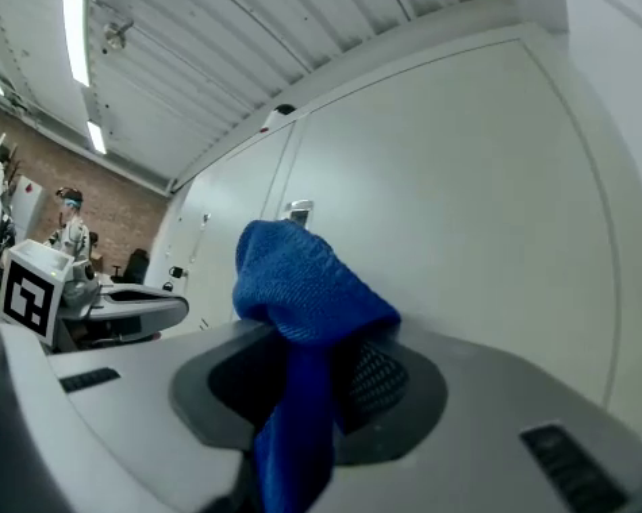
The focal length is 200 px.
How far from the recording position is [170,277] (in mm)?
456

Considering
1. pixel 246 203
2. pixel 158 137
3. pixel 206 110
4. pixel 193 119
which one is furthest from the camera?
pixel 158 137

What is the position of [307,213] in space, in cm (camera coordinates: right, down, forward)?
(-1.3, -4.0, 18.9)

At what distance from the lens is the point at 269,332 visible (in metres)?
0.09

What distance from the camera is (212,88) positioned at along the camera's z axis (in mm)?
1269

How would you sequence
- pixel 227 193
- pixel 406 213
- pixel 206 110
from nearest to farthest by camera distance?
1. pixel 406 213
2. pixel 227 193
3. pixel 206 110

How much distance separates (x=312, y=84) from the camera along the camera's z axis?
102.9 centimetres

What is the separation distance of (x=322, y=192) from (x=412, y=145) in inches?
3.51

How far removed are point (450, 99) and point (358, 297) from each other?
166mm

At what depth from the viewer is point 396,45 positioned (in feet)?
2.14

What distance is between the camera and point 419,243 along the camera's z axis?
0.390 ft

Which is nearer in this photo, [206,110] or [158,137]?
[206,110]

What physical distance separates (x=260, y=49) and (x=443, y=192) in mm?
1598

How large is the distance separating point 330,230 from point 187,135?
299.7 cm

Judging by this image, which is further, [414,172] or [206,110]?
[206,110]

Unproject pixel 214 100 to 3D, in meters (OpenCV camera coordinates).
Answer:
(-1.012, -1.432, 1.420)

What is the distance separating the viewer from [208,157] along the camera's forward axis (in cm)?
232.8

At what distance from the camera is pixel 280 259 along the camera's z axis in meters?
0.09

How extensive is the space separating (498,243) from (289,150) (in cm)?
24.5

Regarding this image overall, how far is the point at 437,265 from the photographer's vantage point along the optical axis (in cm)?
11.0

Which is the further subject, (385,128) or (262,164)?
(262,164)

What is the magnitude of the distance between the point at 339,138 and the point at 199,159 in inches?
132.92

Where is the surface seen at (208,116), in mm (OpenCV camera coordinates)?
(-1196, -1439, 1655)
